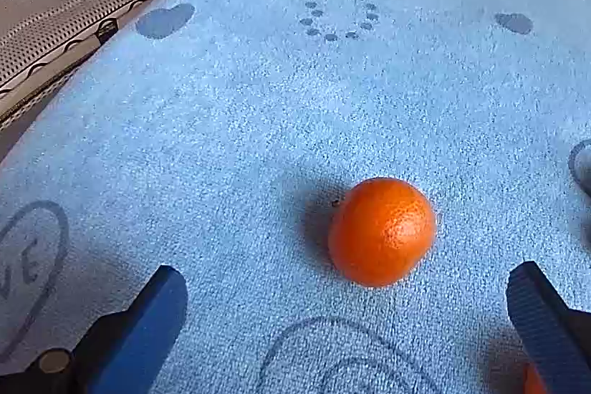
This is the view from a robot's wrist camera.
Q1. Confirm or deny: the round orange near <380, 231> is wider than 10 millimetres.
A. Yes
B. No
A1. A.

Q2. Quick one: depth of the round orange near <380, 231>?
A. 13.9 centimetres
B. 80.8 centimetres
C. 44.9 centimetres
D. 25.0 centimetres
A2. A.

